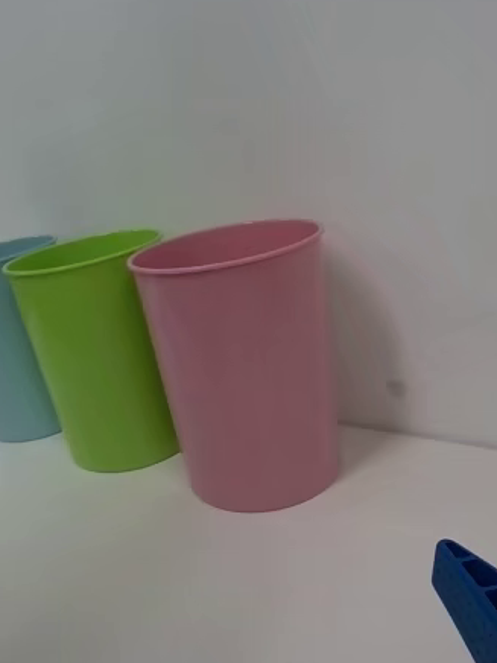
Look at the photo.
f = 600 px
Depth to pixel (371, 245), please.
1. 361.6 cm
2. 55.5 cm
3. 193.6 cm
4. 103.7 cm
2. 55.5 cm
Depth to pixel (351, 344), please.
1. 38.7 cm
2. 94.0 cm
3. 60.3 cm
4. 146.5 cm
3. 60.3 cm
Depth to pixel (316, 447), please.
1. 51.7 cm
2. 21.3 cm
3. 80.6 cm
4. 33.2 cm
1. 51.7 cm
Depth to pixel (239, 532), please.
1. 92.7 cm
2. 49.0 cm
2. 49.0 cm
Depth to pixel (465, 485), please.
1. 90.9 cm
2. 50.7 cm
2. 50.7 cm
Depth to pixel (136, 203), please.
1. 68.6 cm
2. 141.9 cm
1. 68.6 cm
